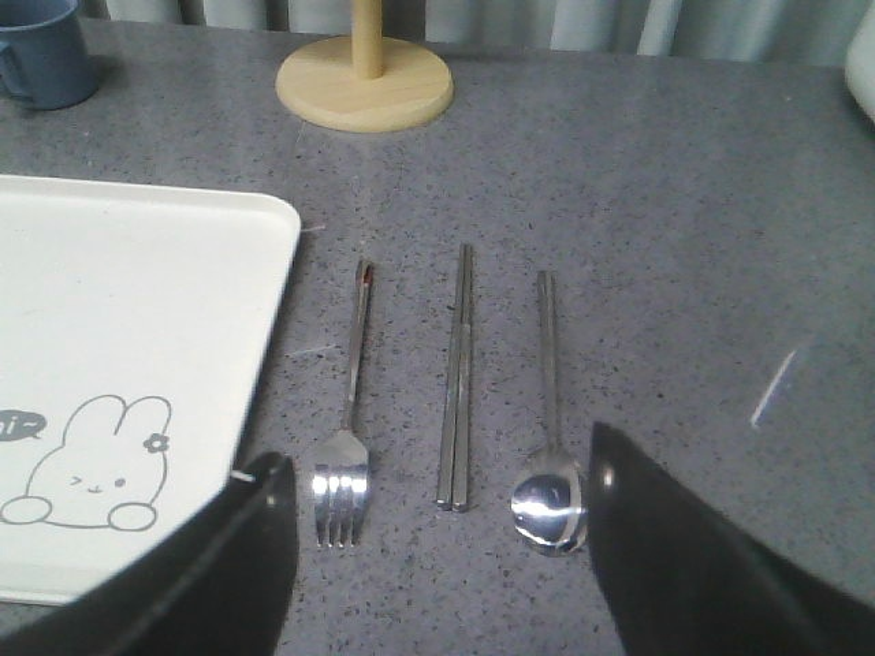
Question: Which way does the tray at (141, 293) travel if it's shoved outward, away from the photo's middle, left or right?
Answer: left

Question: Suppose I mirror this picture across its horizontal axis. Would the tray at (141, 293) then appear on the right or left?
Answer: left

